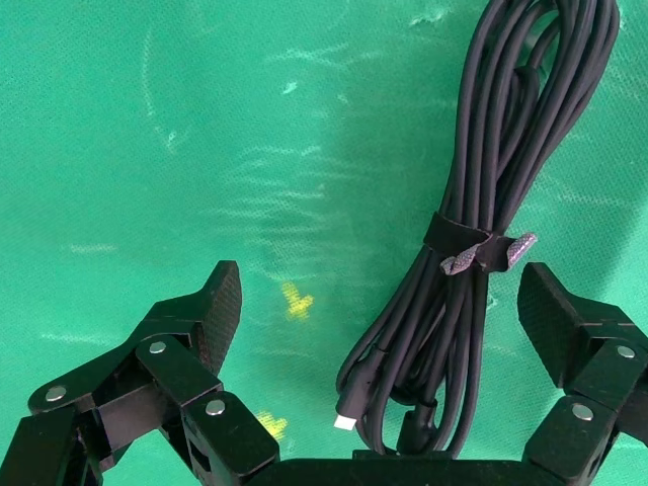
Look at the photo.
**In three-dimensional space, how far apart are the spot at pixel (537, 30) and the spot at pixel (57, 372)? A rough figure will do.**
9 inches.

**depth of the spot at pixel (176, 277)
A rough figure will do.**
7 inches.

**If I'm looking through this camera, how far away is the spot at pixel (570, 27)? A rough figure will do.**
5 inches.

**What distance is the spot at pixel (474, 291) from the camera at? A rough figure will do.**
6 inches.

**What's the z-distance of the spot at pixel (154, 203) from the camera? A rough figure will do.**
7 inches.

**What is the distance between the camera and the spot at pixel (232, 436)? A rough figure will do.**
3 inches.

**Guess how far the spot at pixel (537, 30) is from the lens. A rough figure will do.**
5 inches.

